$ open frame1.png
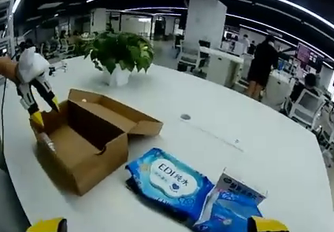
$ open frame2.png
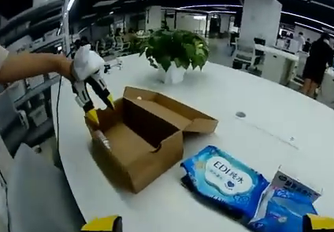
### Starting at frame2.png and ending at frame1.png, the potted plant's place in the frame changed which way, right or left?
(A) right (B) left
B

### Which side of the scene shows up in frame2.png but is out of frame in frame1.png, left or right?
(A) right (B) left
B

